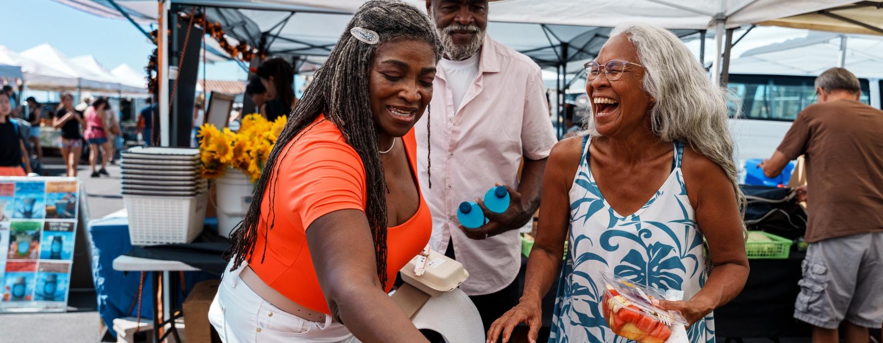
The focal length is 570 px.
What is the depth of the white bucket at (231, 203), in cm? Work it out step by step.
Opposite edges: (225, 170), (229, 238)
Physical span ≈ 36.4 cm
Span in pixels = √((229 - 225)² + (238 - 170)²) = 68 px
Distance from the camera = focal length · physical span / span in pixels = 570 · 36.4 / 68 = 305.1 cm
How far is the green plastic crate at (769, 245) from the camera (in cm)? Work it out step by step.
Opposite edges: (745, 244), (792, 244)
Physical span ≈ 31.2 cm
Span in pixels = 792 - 745 = 47 px
Distance from the camera = focal length · physical span / span in pixels = 570 · 31.2 / 47 = 378.4 cm
